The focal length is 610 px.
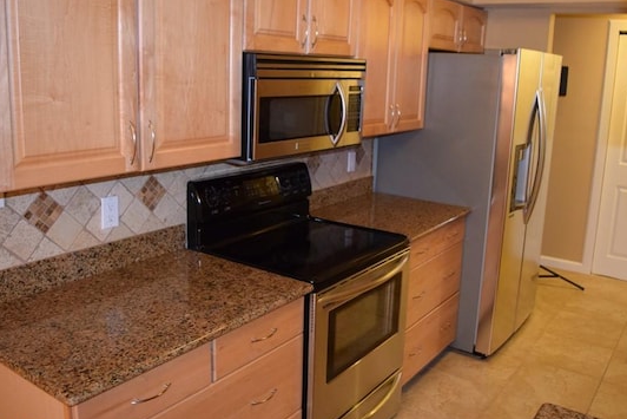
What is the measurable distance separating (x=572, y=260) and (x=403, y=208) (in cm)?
244

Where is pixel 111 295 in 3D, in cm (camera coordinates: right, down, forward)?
(-66, 28, 203)

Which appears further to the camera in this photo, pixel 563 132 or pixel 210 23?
pixel 563 132

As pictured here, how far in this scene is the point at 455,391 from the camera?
3208 mm

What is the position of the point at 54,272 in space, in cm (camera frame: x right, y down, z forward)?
(-86, 21, 207)

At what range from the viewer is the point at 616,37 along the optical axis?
14.9ft

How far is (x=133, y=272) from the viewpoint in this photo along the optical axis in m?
2.25

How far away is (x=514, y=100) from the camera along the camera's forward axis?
316cm

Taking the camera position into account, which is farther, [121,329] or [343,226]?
[343,226]

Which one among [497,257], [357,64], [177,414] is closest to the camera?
[177,414]

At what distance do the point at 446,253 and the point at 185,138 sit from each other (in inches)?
69.5

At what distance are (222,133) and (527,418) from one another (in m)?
2.05

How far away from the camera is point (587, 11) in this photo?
147 inches

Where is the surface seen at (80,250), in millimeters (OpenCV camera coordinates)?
(-809, 143, 2151)

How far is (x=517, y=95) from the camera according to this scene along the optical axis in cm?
317

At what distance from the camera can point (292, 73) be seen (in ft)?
7.58

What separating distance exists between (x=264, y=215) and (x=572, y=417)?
1.66 meters

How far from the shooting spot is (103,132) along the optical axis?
1782 mm

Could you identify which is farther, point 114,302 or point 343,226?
point 343,226

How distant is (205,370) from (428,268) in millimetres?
1585

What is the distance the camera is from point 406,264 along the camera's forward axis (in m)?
2.78

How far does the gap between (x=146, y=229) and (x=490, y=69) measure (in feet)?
6.47

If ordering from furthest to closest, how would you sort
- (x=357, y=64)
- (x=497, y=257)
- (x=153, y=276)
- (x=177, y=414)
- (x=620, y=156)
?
1. (x=620, y=156)
2. (x=497, y=257)
3. (x=357, y=64)
4. (x=153, y=276)
5. (x=177, y=414)
